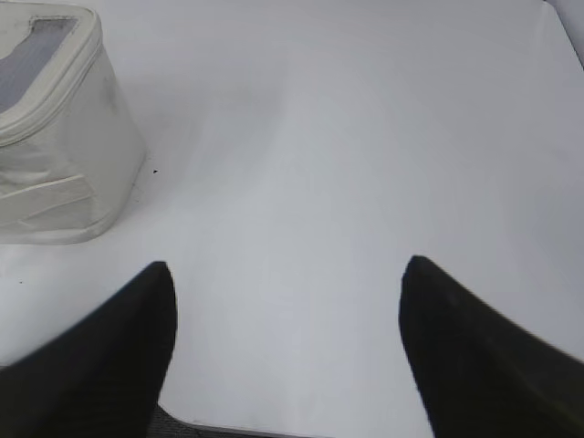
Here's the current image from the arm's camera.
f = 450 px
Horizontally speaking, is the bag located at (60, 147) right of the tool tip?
no
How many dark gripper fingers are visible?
Two.
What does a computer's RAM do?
Temporarily holds data in use.
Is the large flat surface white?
Yes, the flat surface is white.
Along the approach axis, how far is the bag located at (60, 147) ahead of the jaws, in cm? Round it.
22cm
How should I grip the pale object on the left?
Pinch its upper rim gently.
